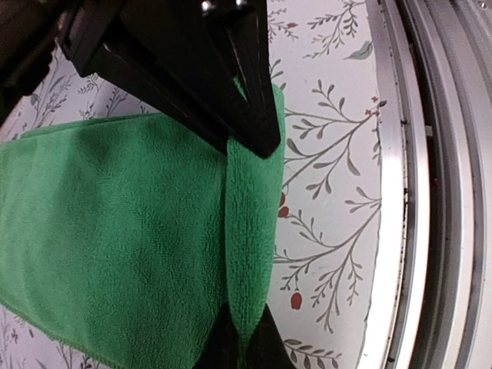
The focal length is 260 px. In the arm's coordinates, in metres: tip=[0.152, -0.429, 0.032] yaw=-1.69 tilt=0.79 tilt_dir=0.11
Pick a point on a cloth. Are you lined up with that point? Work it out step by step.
Cloth: pixel (137, 231)
Spot straight below the gripper: (244, 313)
Gap right in the image: about -0.065 m
Gap up in the image: about 0.036 m
Image right, in the arm's axes = (cos(yaw), sin(yaw)) = (cos(-1.69), sin(-1.69)) = (-0.119, -0.993)
Image up, in the arm's axes = (-sin(yaw), cos(yaw)) = (0.993, -0.119)
Move = gap right * image right + gap up * image up = -0.065 * (-0.119, -0.993) + 0.036 * (0.993, -0.119) = (0.043, 0.060) m
Target = tip + move = (0.152, -0.429) + (0.043, 0.060) = (0.195, -0.369) m
Distance to move = sqrt(0.043^2 + 0.060^2) = 0.074 m
Lined up (within 0.02 m)? 0.074 >= 0.02, so no
